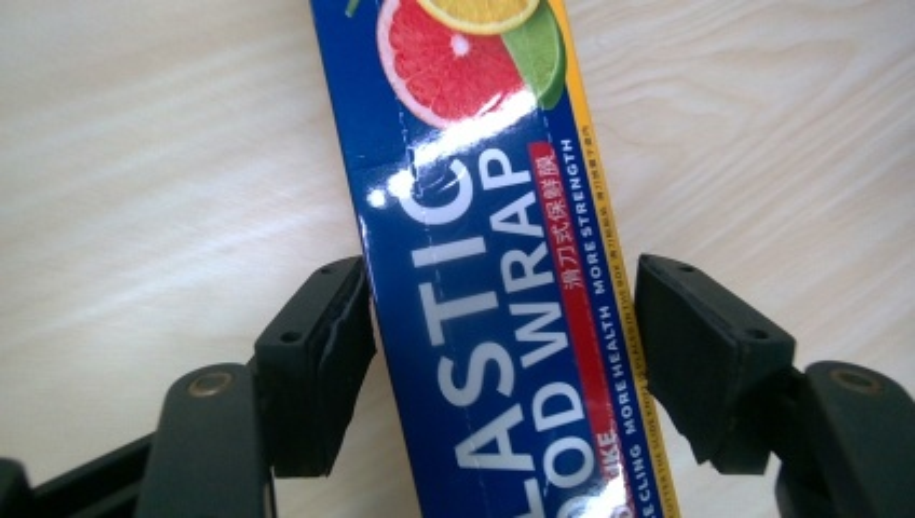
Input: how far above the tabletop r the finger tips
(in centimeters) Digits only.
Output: 2.7
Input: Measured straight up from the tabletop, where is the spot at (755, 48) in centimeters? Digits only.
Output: 0.0
